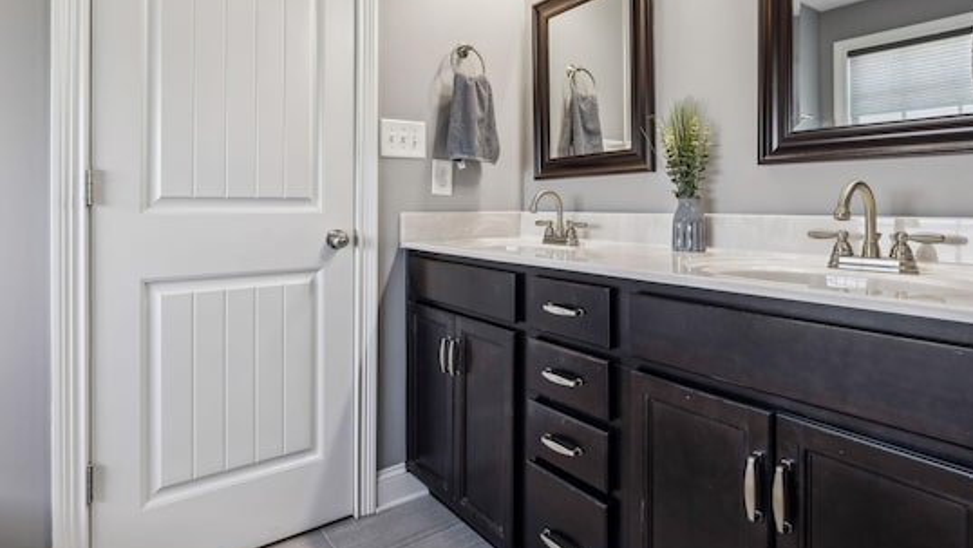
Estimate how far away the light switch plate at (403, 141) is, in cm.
191.7
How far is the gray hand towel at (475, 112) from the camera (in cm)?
196.2
